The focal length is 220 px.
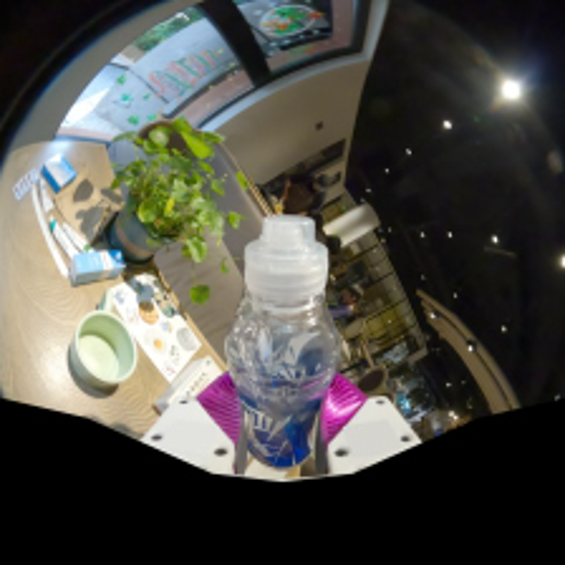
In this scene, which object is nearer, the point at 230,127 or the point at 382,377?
the point at 230,127

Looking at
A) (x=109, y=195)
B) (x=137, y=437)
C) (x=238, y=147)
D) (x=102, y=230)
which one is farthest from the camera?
(x=238, y=147)

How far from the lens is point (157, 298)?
42.3cm

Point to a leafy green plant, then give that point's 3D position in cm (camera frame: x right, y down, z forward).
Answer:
(177, 190), at (-17.3, -14.8, 30.8)

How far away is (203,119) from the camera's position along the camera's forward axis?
1.409 m

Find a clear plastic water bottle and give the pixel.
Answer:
(281,341)

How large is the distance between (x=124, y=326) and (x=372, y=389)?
3.124 metres

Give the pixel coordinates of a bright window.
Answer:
[114, 102]

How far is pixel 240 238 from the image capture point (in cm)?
132.2

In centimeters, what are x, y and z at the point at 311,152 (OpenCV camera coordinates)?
(42.5, -198.4, 296.8)

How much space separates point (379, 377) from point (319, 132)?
348.9 centimetres

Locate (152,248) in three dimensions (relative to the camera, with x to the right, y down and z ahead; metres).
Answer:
(-0.256, -0.064, 0.373)

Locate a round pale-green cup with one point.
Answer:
[102, 351]

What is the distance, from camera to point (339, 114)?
208.1cm

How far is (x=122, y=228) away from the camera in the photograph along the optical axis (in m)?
0.328

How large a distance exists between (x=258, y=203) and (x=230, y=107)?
3.303ft

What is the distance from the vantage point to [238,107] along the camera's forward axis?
1361mm

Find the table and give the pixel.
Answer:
(51, 278)

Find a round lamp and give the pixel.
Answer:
(513, 89)

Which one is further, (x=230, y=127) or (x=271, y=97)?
(x=230, y=127)

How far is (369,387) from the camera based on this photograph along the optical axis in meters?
2.683

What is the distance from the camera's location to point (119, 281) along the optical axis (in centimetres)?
34.4

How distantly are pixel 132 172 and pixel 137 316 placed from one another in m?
0.271
